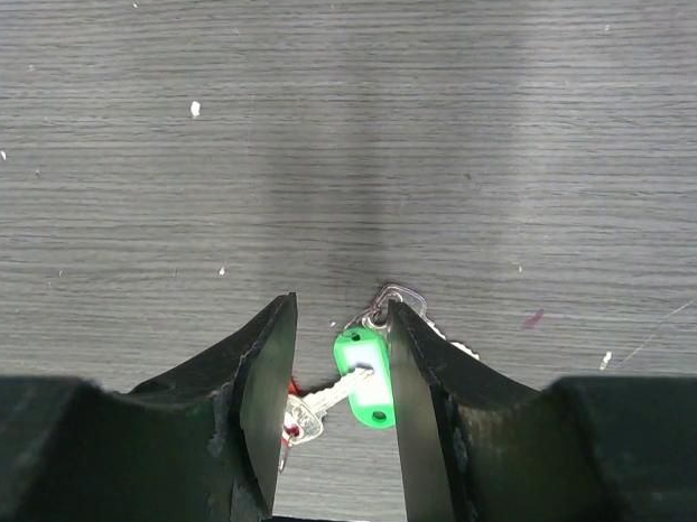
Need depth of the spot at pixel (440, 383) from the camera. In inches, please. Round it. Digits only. 3
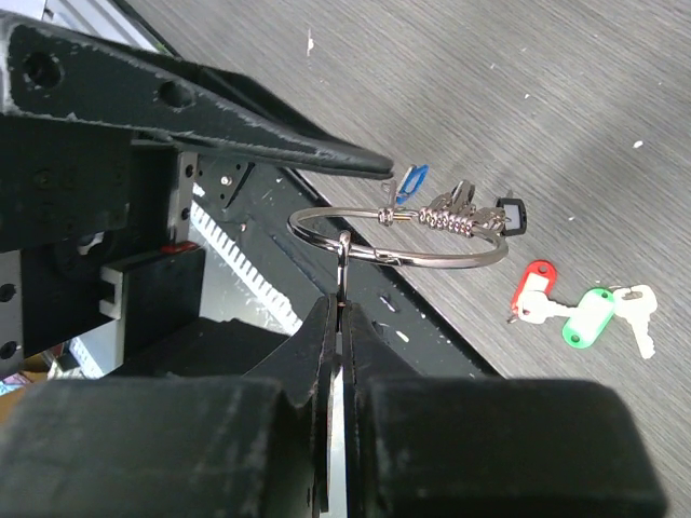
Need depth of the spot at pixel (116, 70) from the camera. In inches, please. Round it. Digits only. 4
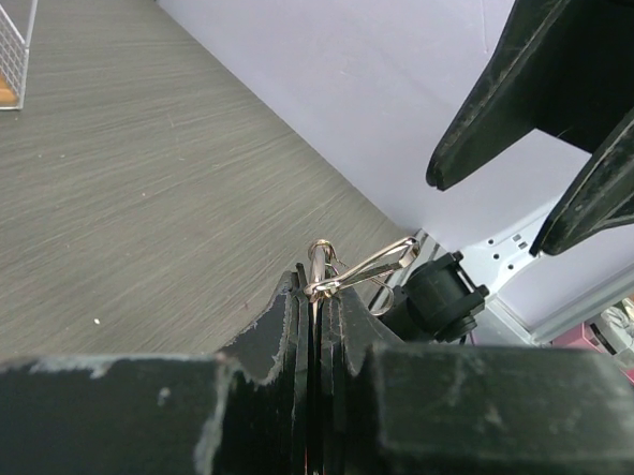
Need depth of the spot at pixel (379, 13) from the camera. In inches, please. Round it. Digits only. 26
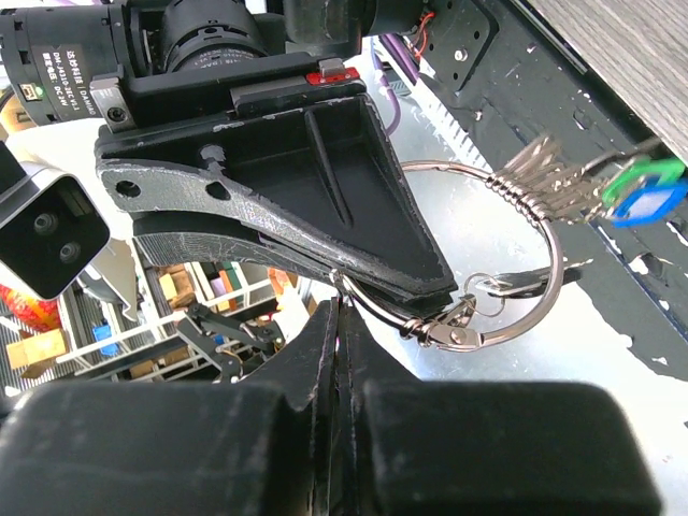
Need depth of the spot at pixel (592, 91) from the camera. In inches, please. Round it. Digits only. 11
